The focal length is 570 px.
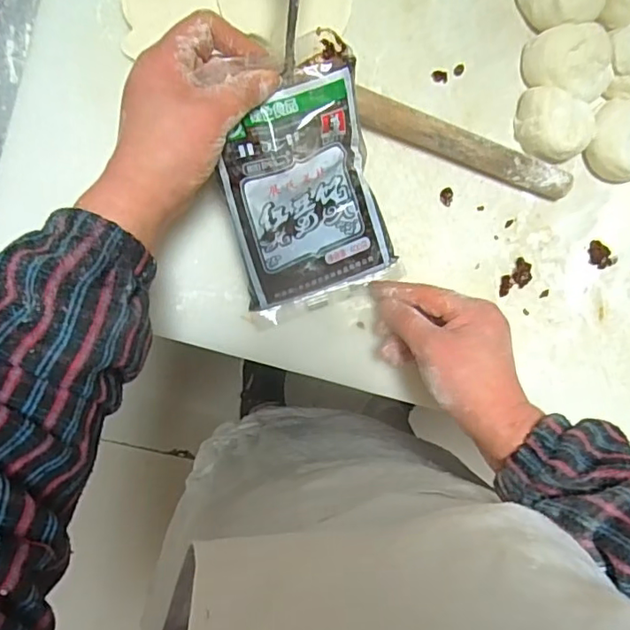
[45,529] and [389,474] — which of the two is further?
[389,474]

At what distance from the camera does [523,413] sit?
13.40 inches

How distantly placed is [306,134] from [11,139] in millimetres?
208

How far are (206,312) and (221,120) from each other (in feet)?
0.488

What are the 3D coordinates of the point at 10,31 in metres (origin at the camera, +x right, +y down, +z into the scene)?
(-0.217, -0.202, 0.404)

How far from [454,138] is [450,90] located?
4.4 cm

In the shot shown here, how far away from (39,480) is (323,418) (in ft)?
1.617

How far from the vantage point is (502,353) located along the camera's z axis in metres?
0.364

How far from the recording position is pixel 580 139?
412mm

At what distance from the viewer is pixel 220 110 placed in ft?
1.035

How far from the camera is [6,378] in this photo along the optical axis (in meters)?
0.254

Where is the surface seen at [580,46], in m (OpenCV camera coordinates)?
(0.187, -0.189, 0.400)

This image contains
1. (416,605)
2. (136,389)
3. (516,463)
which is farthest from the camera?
(136,389)

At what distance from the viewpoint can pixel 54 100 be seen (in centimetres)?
39.3

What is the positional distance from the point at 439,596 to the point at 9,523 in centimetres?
18.1

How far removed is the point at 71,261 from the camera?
27.0 cm

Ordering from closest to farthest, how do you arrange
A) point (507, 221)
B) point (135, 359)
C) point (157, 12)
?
point (135, 359) → point (157, 12) → point (507, 221)

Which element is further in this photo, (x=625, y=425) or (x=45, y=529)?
(x=625, y=425)

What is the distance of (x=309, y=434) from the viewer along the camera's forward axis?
57.6 cm

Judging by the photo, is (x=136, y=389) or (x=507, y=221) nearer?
(x=507, y=221)

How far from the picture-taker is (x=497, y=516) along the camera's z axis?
24.6 cm

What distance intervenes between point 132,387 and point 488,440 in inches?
37.28

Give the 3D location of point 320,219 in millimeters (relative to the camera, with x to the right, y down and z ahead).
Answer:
(4, -66, 394)
